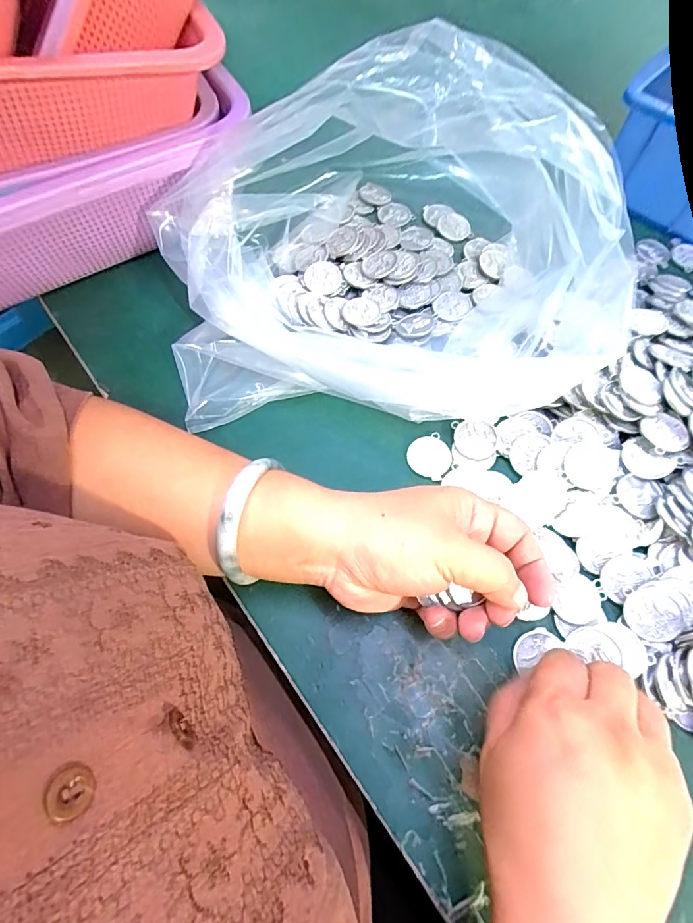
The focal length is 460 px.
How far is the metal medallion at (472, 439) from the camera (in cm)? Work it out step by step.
Edge pixels: (453, 440), (496, 440)
True size ≈ 3.0 cm
Size in pixels = 496 - 453 = 43 px
Distance from the camera = focal length * true size / size in pixels = 460 * 3.0 / 43 = 32.1 cm
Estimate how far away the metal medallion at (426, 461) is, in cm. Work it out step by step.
Edge pixels: (433, 435), (433, 482)
True size ≈ 3.2 cm
Size in pixels = 482 - 435 = 47 px
Distance from the camera = focal length * true size / size in pixels = 460 * 3.2 / 47 = 31.3 cm
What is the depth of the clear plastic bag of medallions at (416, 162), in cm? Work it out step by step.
Edge pixels: (150, 223), (631, 223)
True size ≈ 32.8 cm
Size in pixels = 631 - 150 = 481 px
Distance from the camera = focal length * true size / size in pixels = 460 * 32.8 / 481 = 31.4 cm
